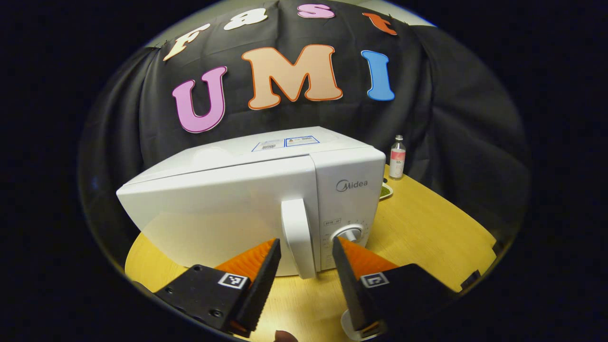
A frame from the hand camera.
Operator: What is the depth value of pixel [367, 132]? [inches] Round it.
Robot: 22 in
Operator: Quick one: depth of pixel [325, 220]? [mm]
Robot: 144 mm
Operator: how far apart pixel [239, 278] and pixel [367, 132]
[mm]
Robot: 625 mm
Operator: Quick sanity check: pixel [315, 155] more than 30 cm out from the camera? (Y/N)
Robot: N
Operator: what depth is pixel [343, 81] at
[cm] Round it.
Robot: 44 cm
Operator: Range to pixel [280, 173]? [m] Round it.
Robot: 0.11 m
